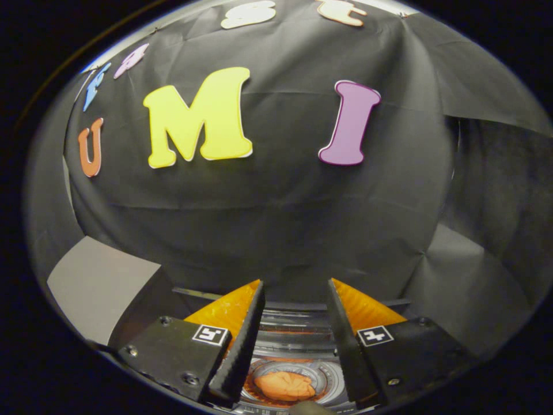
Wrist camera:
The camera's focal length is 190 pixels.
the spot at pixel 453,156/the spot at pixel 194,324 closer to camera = the spot at pixel 194,324
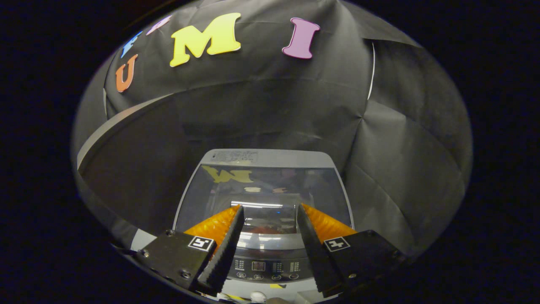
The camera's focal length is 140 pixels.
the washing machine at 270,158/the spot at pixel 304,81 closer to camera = the washing machine at 270,158
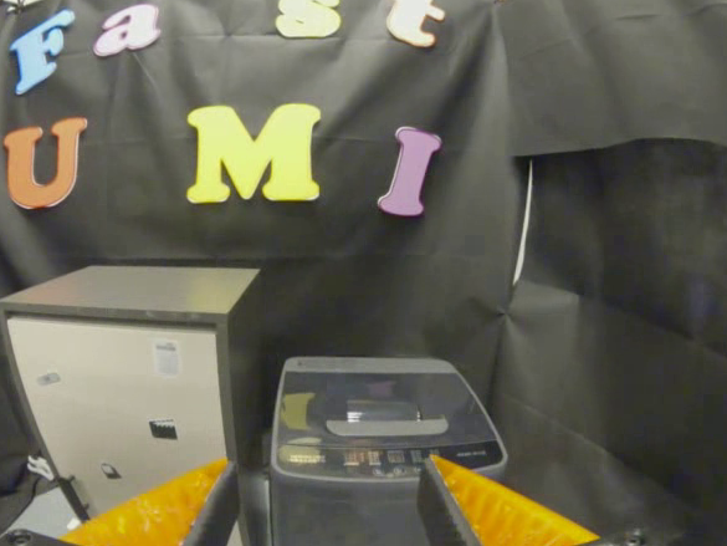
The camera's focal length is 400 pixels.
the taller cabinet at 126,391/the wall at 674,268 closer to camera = the taller cabinet
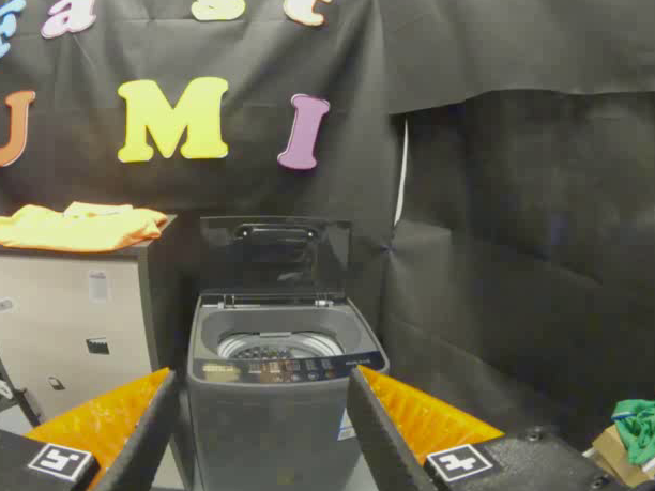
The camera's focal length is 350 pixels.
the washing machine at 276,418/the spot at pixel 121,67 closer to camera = the washing machine at 276,418
